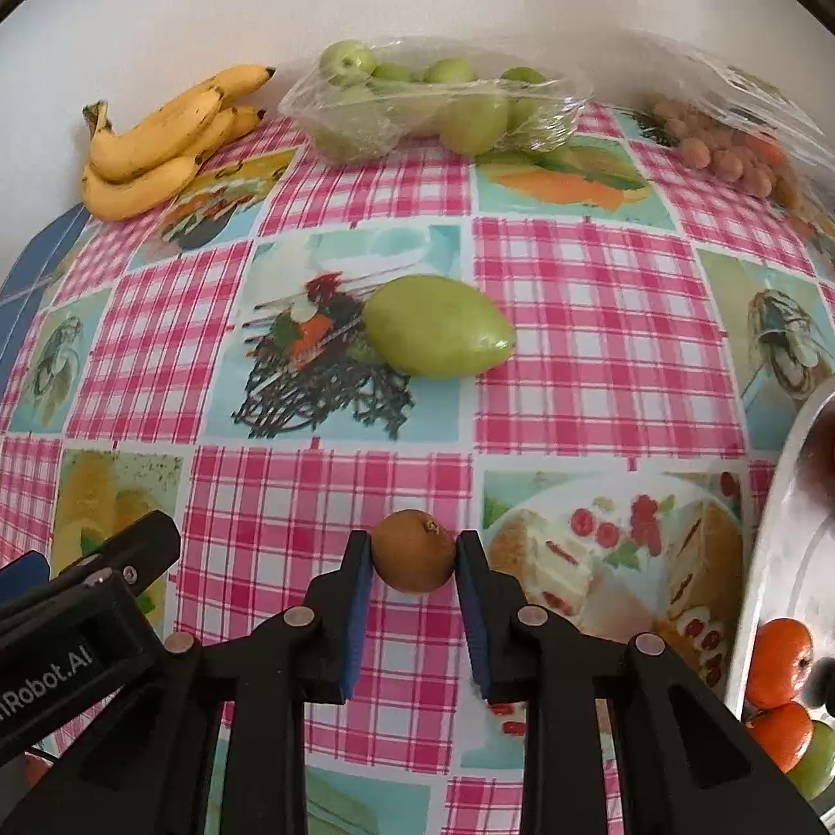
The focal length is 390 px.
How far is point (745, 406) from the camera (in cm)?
13.1
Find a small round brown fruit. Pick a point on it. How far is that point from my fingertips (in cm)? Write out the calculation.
Where the fingertips would meet: at (412, 549), depth ≈ 12.9 cm
Small round brown fruit: at (412, 549), depth ≈ 10.9 cm
Ahead = object depth - fingertip depth = 10.9 - 12.9 = -2.0 cm
Right of the fingertips ≈ 0.0 cm
Down from the fingertips ≈ -0.6 cm
Total distance = sqrt(ahead^2 + right^2 + down^2) = sqrt((-2.0)^2 + 0.0^2 + (-0.6)^2) = 2.1 cm
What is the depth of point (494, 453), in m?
0.143
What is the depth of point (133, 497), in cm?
16.1
